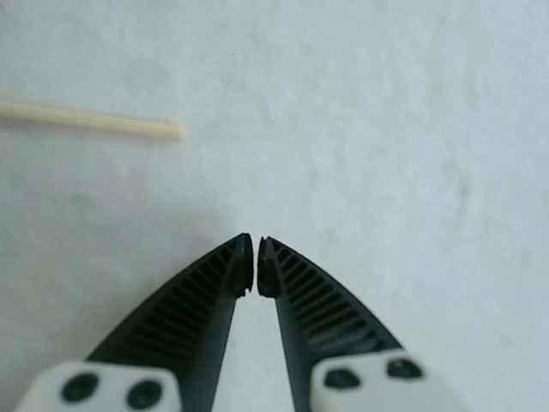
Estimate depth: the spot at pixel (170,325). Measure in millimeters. 90 mm.
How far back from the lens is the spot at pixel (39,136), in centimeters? 15.7 cm.
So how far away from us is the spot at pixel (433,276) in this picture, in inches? 9.1 in.
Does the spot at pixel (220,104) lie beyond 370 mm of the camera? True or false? False.
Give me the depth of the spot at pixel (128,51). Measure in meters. 0.162 m.
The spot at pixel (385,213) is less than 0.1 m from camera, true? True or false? False.
